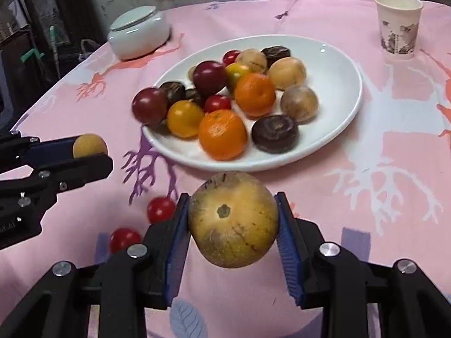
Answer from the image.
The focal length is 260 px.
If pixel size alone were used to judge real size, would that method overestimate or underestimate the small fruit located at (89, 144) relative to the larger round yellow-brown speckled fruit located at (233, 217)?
underestimate

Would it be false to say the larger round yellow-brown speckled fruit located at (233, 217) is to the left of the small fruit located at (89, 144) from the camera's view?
yes

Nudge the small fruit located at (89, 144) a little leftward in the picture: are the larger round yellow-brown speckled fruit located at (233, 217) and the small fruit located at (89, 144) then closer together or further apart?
further apart

